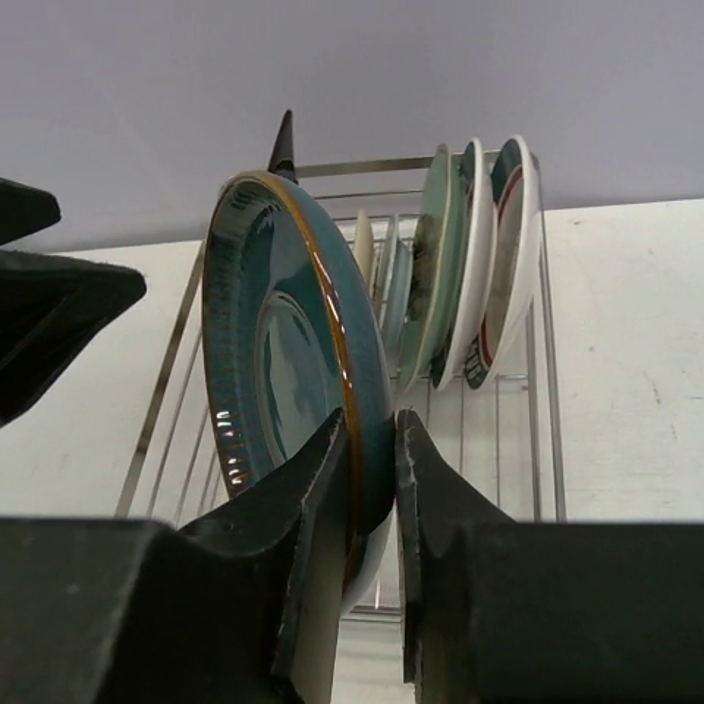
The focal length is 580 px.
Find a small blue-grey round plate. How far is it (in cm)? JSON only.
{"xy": [292, 348], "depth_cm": 20.0}
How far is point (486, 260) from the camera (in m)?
0.376
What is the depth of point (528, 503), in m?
0.467
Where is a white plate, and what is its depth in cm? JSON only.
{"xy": [473, 172], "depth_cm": 38.9}
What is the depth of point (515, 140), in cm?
41.5
